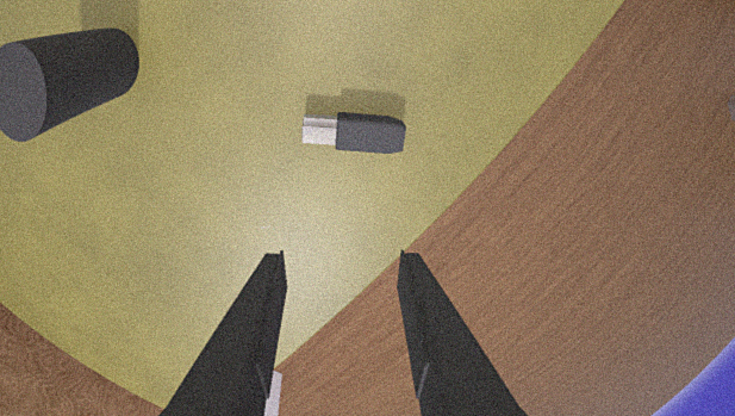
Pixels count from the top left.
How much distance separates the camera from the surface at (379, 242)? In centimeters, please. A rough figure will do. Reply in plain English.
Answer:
The z-distance from the camera to the surface at (379, 242) is 20 cm.
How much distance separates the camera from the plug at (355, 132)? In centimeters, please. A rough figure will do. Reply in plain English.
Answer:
The z-distance from the camera to the plug at (355, 132) is 15 cm.
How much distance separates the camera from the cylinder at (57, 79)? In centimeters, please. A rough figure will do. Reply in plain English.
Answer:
The z-distance from the camera to the cylinder at (57, 79) is 8 cm.
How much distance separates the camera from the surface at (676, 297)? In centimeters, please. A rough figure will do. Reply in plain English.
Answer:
The z-distance from the camera to the surface at (676, 297) is 152 cm.
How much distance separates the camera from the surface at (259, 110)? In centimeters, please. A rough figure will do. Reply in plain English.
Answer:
The z-distance from the camera to the surface at (259, 110) is 16 cm.
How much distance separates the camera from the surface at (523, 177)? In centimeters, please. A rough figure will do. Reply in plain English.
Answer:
The z-distance from the camera to the surface at (523, 177) is 104 cm.
